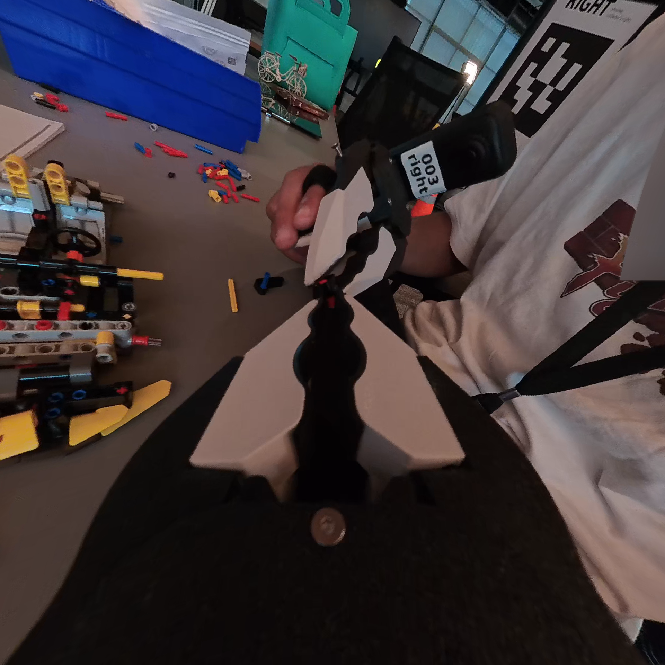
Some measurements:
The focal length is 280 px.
Q1. Identify whichever of pixel (178, 106) and pixel (357, 127) lies farther from the camera.
A1. pixel (357, 127)

Q2. Pixel (325, 39) — depth?
A2. Looks like 1.022 meters.

Q3. What depth would a depth sensor at the camera report for pixel (284, 363)?
A3. Somewhere near 0.093 meters.

